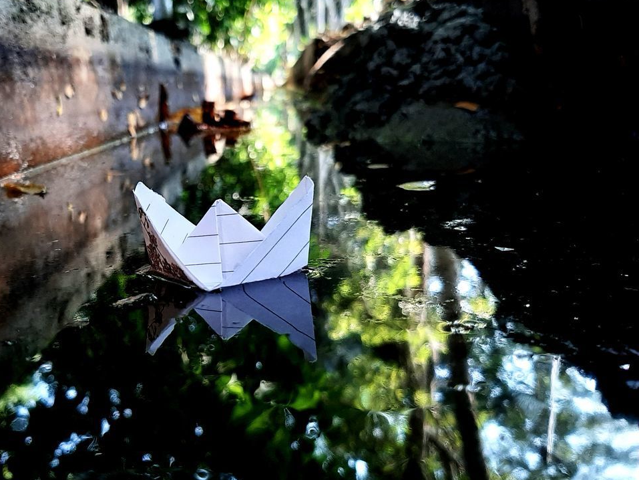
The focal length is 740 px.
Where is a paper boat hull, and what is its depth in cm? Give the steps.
Location: (226, 241)
Edges: (144, 241), (308, 241)
Span in pixels = 308 - 144 = 164 px
Physical span ≈ 9.9 cm
Depth = focal length · physical span / span in pixels = 740 · 9.9 / 164 = 44.7 cm
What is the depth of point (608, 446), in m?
0.311
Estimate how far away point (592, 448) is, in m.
0.311
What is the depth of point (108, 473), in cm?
31.1
